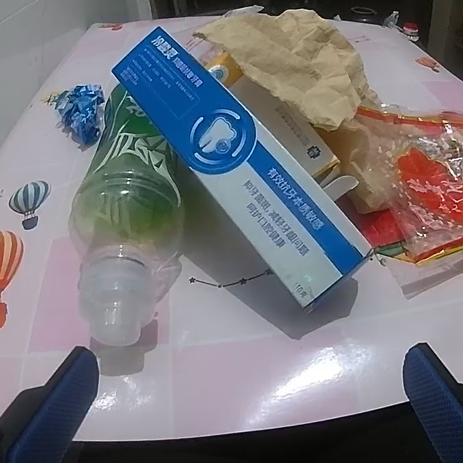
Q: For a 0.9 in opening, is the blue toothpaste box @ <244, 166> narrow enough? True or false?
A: false
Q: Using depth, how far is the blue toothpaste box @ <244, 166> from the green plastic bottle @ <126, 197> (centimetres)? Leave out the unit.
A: 6.7
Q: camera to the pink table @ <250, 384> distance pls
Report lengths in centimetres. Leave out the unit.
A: 19.1
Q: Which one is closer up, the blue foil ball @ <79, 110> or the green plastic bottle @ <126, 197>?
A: green plastic bottle
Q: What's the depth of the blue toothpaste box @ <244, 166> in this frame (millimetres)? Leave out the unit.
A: 203
